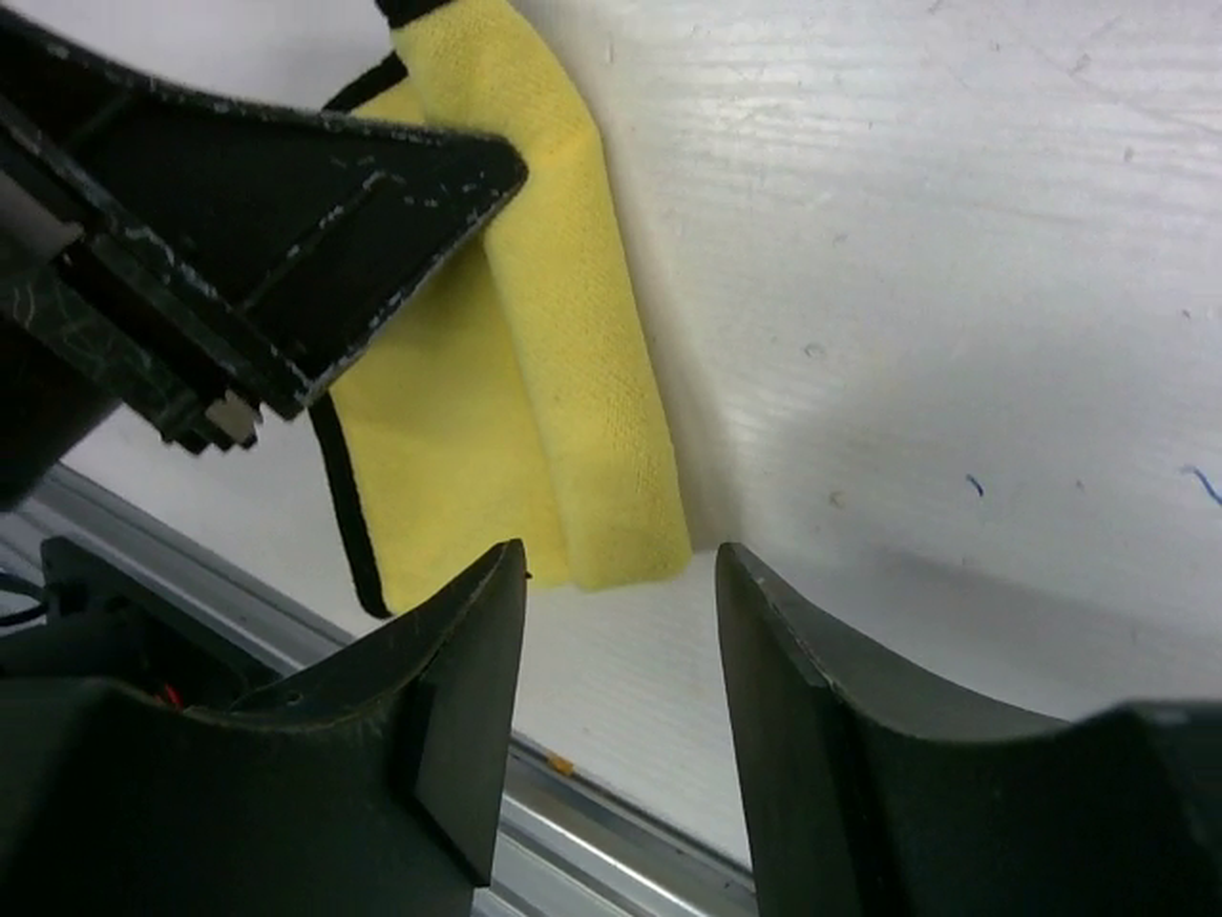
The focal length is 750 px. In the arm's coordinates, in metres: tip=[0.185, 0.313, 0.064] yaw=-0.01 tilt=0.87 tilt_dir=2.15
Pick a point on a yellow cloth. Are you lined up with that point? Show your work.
Yellow cloth: at (503, 415)
Going straight down, the gripper lands at: (739, 507)
Error right in the image ≈ -0.070 m
Error up in the image ≈ 0.020 m
Image right, in the arm's axes = (cos(yaw), sin(yaw)) = (cos(-0.01), sin(-0.01)) = (1.000, -0.010)
Image up, in the arm's axes = (-sin(yaw), cos(yaw)) = (0.010, 1.000)
Move = error right × image right + error up × image up = -0.070 × (1.000, -0.010) + 0.020 × (0.010, 1.000) = (-0.070, 0.021) m
Target = tip + move = (0.185, 0.313) + (-0.070, 0.021) = (0.115, 0.334) m
Length of the move = √((-0.070)² + 0.021²) = 0.073 m
Lined up (within 0.02 m)? 0.073 ≥ 0.02, so no
